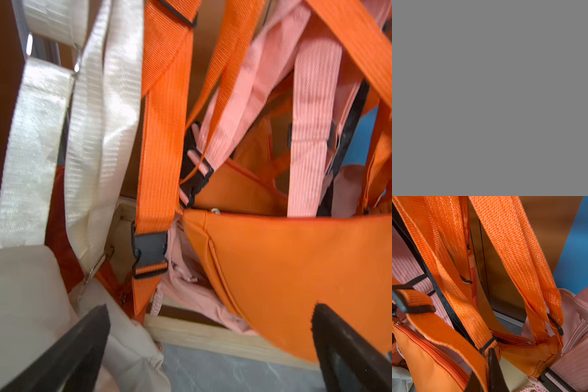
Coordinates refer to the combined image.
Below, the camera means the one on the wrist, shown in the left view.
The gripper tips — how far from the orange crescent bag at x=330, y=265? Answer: 0.215 metres
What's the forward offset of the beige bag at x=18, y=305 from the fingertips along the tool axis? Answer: 0.035 metres
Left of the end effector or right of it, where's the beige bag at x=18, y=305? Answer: left
